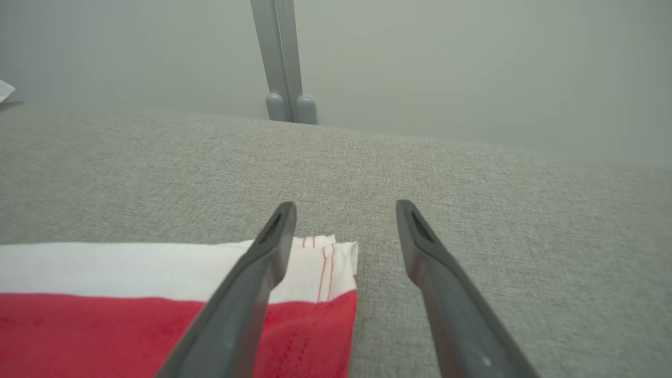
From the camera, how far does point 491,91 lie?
0.440m

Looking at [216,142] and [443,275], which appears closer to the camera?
[443,275]

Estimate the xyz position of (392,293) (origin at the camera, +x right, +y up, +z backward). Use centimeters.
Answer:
(2.7, -5.0, -12.2)

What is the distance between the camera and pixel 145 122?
23.8cm

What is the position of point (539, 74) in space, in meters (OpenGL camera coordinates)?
(0.328, 0.183, -0.404)

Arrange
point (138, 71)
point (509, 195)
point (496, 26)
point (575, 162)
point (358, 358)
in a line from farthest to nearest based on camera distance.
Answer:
point (138, 71) > point (496, 26) > point (575, 162) > point (509, 195) > point (358, 358)

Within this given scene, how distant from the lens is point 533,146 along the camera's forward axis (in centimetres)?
49.3

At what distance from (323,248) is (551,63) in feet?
1.591

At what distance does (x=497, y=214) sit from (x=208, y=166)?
198mm

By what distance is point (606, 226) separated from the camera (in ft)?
0.506

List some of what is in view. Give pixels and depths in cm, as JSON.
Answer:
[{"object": "grey metal post", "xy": [283, 58], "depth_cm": 48.0}]

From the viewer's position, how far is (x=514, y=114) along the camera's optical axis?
45.8 cm

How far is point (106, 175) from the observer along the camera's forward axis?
0.179m

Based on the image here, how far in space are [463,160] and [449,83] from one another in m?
0.311

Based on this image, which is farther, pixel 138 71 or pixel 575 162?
pixel 138 71

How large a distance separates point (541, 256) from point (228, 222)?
6.91 inches

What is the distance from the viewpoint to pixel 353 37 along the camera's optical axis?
0.428 metres

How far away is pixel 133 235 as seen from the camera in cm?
14.3
